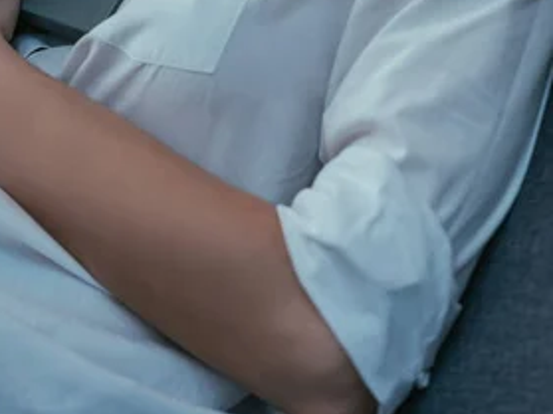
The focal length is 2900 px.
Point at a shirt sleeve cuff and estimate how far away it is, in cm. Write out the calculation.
Location: (373, 272)
Opposite edges: (337, 157), (411, 391)
Apparent size = √((411 - 337)² + (391 - 157)²) = 245 px
Actual size ≈ 11.2 cm
Distance from the camera = focal length · actual size / apparent size = 2900 · 11.2 / 245 = 132.6 cm
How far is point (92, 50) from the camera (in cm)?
144.3
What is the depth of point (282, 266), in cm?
132.6
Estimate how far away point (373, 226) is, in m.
1.315
